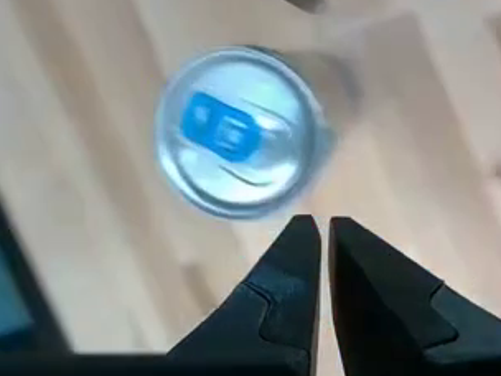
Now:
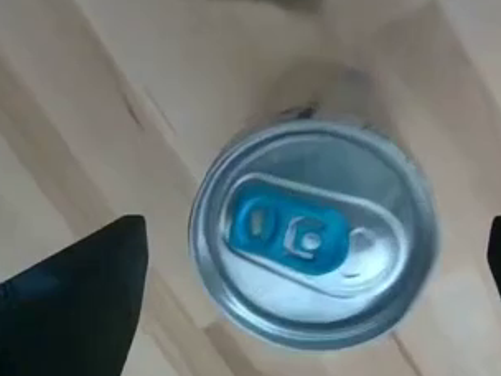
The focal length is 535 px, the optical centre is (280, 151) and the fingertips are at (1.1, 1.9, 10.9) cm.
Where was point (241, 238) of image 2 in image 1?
[189, 128]
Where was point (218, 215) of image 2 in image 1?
[177, 110]
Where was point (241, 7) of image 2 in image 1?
out of view
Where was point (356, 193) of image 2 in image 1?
[270, 107]
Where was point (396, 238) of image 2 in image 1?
[293, 144]
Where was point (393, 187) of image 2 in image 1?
[296, 106]
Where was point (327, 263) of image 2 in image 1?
[242, 154]
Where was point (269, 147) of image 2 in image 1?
[218, 65]
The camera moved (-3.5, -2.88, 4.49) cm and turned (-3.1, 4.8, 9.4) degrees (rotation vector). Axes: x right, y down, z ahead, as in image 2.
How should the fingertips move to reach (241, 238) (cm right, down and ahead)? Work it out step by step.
Same point in image 1: (189, 128)
Lens distortion: small
Without the rotation = (189, 128) rotated by (3.1, -4.8, -9.4) degrees = (137, 118)
Shift in y = 118 − 238 = -120 px
Pixels from centre = 118 − 151 = -33 px
Depth = (focal length × move down − pixels from centre × move ahead) / shift = (535 × (-2.88) − (-33) × 4.49) / (-120) = (-1540.8 − (-148.17)) / (-120) = -1392.63 / (-120) = 11.6 cm
Right of the camera = (x − centre x) × depth / focal length = (241 − 280) × 11.6 / 535 = -0.8 cm
Down from the camera = (y − centre y) × depth / focal length = (238 − 151) × 11.6 / 535 = 1.9 cm
From the fingertips = (right, down, depth) − fingertips = (-0.8, 1.9, 11.6) − (1.1, 1.9, 10.9) = (-1.9, 0.0, 0.7) cm
Between the fingers? maybe
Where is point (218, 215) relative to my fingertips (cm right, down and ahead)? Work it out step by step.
Same point in image 1: (177, 110)
Lens distortion: small
Without the rotation = (177, 110) rotated by (3.1, -4.8, -9.4) degrees = (121, 101)
Shift in y = 101 − 215 = -114 px
Pixels from centre = 101 − 151 = -50 px
Depth = (focal length × move down − pixels from centre × move ahead) / shift = (535 × (-2.88) − (-50) × 4.49) / (-114) = (-1540.8 − (-224.5)) / (-114) = -1316.3 / (-114) = 11.5 cm
Right of the camera = (x − centre x) × depth / focal length = (218 − 280) × 11.5 / 535 = -1.3 cm
Down from the camera = (y − centre y) × depth / focal length = (215 − 151) × 11.5 / 535 = 1.4 cm
From the fingertips = (right, down, depth) − fingertips = (-1.3, 1.4, 11.5) − (1.1, 1.9, 10.9) = (-2.4, -0.5, 0.6) cm
Between the fingers? maybe
